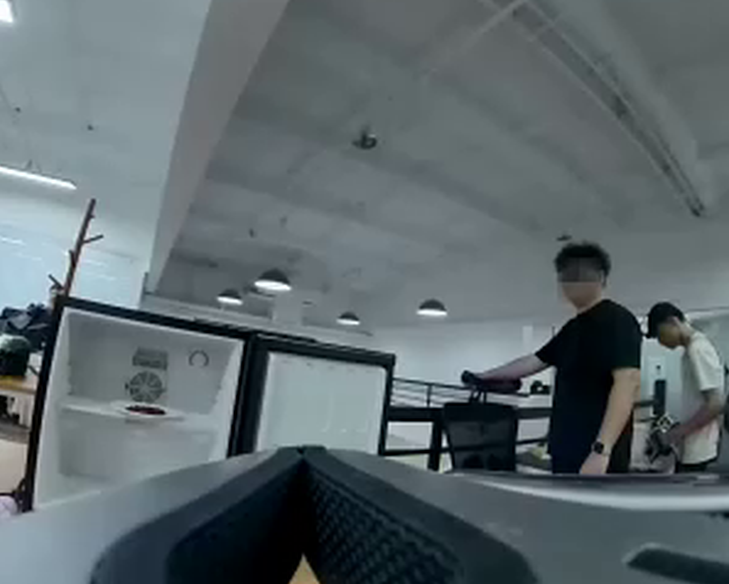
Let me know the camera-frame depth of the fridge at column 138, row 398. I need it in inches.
around 30.4 inches
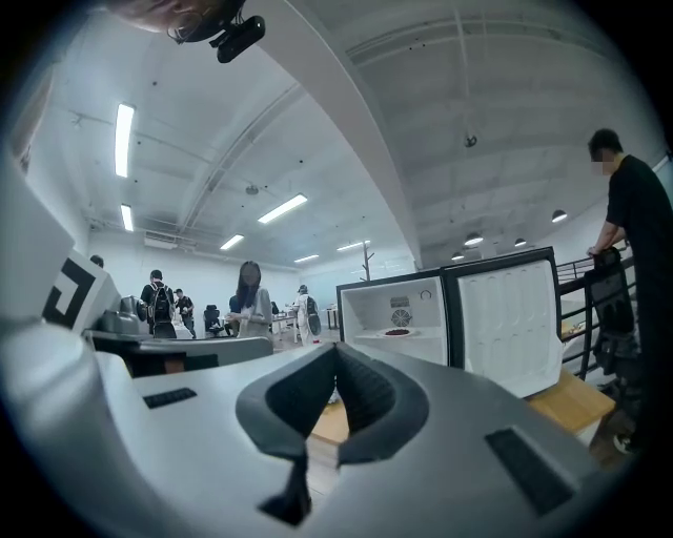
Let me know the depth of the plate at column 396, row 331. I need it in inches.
around 22.2 inches
